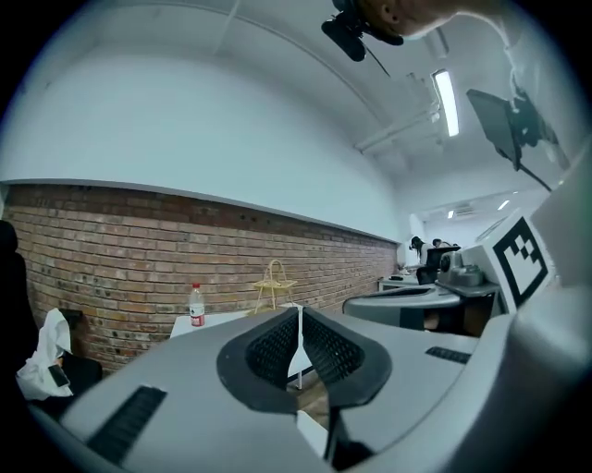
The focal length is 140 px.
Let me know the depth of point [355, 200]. ~1.54 metres.
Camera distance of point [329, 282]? ~1.31 metres.
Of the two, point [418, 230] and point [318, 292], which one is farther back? Point [418, 230].
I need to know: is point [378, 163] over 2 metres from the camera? Yes.
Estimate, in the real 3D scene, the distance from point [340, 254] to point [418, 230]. ~3.26 metres.
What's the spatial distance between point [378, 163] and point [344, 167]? ~1.53 metres.
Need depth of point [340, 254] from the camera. ~1.46 metres.
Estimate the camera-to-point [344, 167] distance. ~1.50 metres.
